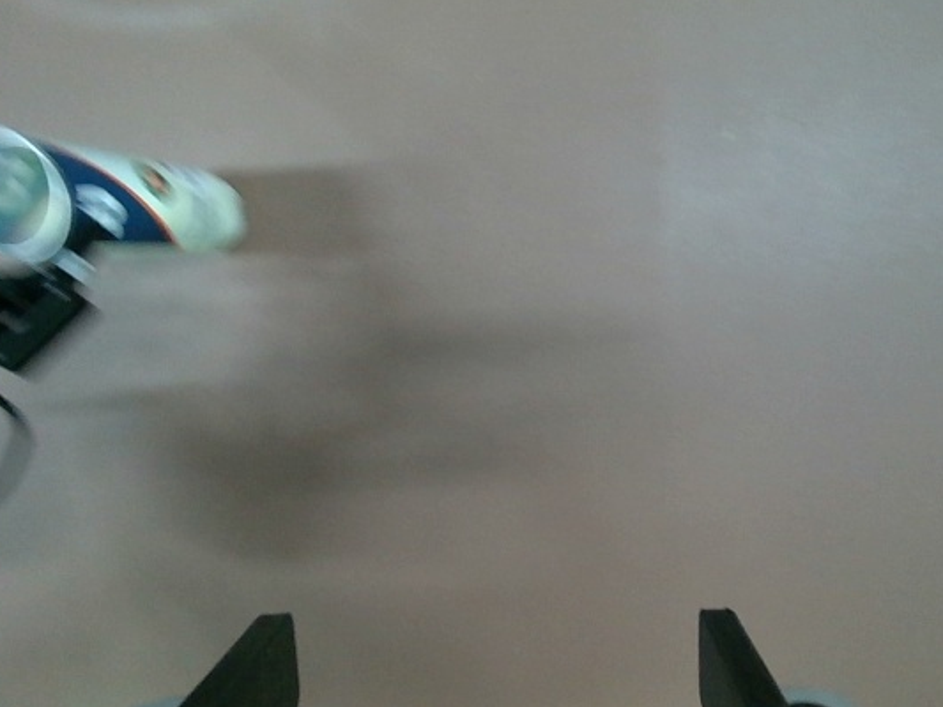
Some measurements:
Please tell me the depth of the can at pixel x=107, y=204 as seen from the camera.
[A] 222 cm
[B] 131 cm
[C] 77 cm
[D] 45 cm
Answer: D
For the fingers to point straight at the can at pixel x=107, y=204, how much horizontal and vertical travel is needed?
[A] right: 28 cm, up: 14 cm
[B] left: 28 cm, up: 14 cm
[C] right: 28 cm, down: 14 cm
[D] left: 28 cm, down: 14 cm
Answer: B
